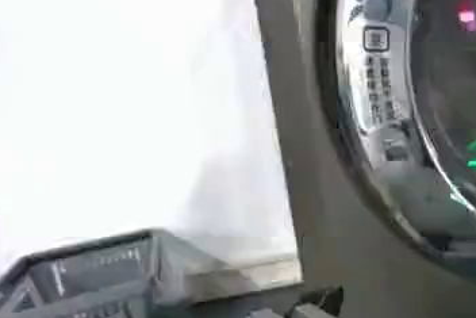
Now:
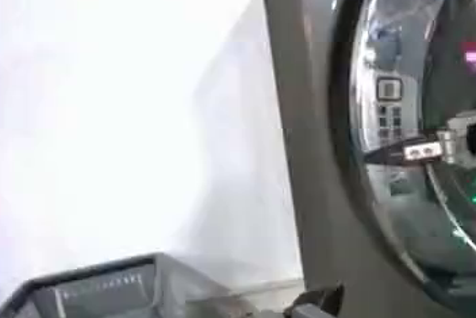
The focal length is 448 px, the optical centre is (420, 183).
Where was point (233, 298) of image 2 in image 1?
[231, 272]
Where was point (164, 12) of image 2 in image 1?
out of view
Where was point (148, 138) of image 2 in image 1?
[139, 112]
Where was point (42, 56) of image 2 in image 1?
[26, 27]
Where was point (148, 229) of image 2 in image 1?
[143, 204]
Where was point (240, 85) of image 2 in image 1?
[231, 57]
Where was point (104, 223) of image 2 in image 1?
[99, 199]
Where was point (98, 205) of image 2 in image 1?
[91, 180]
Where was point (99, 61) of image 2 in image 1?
[86, 32]
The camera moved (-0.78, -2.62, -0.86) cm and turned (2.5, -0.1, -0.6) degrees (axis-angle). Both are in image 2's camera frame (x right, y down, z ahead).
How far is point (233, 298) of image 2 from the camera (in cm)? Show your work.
In image 1: (231, 272)
Lens distortion: small
Without the rotation = (231, 272) rotated by (-2.5, 0.1, 0.6) degrees = (229, 290)
Disparity in y = 290 - 298 = -8 px, too small to triangulate
Estimated depth ≈ 136.2 cm
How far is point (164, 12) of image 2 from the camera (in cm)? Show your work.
In image 1: out of view, so can't triangulate
Estimated depth ≈ 116.7 cm
